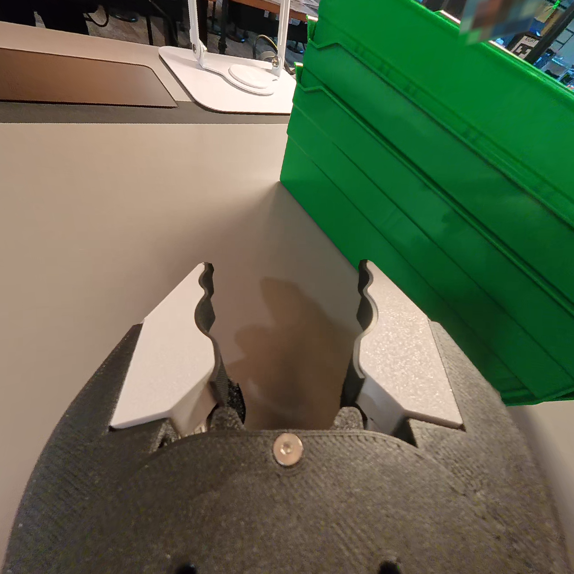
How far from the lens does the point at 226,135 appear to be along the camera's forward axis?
0.29 m

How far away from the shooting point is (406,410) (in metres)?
0.06

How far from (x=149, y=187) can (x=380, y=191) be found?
195 mm

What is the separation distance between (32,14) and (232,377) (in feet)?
6.80

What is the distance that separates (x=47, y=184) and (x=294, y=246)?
199 millimetres

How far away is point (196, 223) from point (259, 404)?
153 millimetres

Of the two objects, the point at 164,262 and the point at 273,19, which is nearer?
the point at 164,262

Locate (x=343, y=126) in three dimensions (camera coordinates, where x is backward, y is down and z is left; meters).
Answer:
(-0.187, -0.124, -0.044)

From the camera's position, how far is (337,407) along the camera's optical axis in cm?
16.3

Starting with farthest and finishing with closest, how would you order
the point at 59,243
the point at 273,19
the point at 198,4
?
the point at 273,19, the point at 198,4, the point at 59,243

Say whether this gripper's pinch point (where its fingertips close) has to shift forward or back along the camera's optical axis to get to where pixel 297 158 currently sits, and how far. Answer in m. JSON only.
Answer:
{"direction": "forward", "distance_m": 0.087}

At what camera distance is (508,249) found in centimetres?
13.6

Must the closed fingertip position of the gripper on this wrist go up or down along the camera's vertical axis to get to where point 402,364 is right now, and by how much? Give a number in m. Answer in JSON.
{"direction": "down", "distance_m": 0.039}

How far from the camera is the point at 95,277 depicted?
0.16 m

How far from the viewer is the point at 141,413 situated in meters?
0.06

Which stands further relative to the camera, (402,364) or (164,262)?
(164,262)

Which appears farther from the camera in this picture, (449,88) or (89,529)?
(449,88)

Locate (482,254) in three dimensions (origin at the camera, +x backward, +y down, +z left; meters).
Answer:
(-0.147, -0.020, -0.119)

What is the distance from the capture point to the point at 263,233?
22.5 cm

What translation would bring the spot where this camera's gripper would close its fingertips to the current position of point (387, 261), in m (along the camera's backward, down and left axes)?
(-0.052, -0.006, -0.085)

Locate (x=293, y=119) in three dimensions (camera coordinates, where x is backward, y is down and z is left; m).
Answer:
(-0.222, -0.154, -0.006)

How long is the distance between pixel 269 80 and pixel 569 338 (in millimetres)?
486

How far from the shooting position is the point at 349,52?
6.34 inches

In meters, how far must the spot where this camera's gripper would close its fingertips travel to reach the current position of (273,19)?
1.97

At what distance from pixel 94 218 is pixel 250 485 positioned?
212 millimetres

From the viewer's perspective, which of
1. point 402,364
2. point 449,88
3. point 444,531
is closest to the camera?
point 444,531

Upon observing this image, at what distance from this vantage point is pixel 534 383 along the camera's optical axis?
5.96 inches
